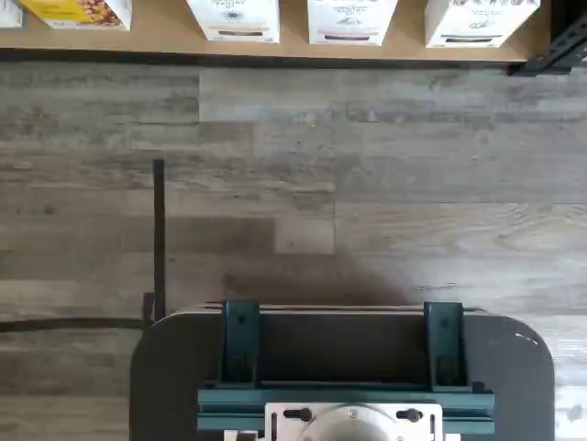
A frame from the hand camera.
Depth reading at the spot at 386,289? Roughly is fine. 39 inches
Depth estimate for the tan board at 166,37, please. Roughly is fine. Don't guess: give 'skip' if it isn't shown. 37 inches
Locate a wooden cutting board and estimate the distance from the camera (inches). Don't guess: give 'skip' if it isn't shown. skip
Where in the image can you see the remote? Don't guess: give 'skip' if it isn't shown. skip
